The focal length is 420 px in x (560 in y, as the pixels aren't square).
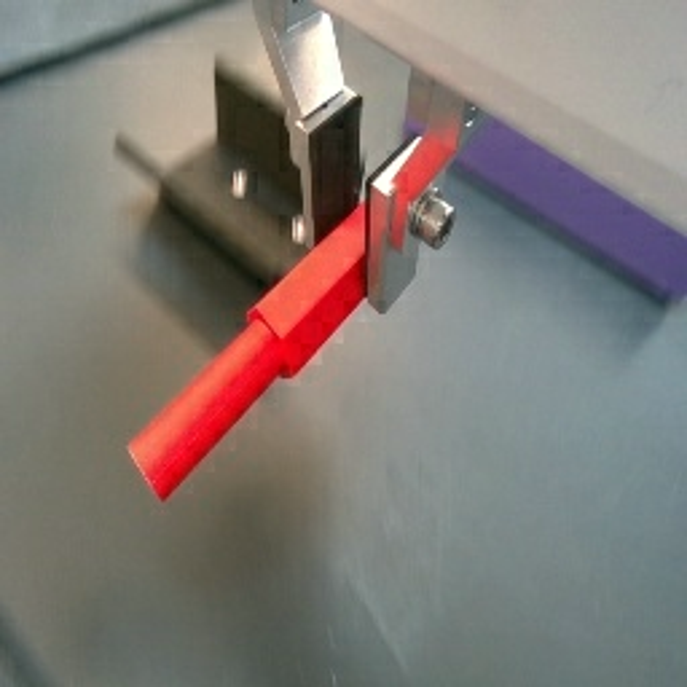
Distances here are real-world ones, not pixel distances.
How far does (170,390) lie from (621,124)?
0.200 meters

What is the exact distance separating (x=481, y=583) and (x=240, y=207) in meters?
0.214

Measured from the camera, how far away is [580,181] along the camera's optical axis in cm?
29.7

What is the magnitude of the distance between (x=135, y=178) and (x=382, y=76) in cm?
25.1

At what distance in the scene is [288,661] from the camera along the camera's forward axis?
0.160 metres

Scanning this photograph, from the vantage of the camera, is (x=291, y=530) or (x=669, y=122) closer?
(x=669, y=122)

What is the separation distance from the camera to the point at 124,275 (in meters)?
0.241

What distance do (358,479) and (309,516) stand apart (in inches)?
1.09

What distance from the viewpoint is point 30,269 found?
23.4 cm

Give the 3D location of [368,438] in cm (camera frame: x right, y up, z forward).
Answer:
(1.7, -3.7, 21.4)

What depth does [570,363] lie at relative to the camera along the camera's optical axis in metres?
0.260

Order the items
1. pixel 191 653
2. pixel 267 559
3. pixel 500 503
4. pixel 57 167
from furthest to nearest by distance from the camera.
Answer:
pixel 57 167 → pixel 500 503 → pixel 267 559 → pixel 191 653

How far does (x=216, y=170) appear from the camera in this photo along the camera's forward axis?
0.289 metres

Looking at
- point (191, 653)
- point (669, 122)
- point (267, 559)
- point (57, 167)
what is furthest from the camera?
point (57, 167)

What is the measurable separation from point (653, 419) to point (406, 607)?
0.182 meters

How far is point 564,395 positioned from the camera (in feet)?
0.809

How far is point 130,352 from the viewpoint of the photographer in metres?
0.217

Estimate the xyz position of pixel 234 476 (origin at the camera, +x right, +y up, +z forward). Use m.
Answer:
(-0.047, -0.046, 0.193)

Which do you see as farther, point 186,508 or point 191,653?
point 186,508

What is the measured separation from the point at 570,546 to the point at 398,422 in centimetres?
9.3

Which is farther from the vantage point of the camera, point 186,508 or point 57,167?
point 57,167

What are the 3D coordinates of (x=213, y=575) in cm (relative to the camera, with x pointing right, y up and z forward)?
(-5.0, -7.2, 17.1)

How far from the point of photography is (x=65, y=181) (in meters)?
0.273
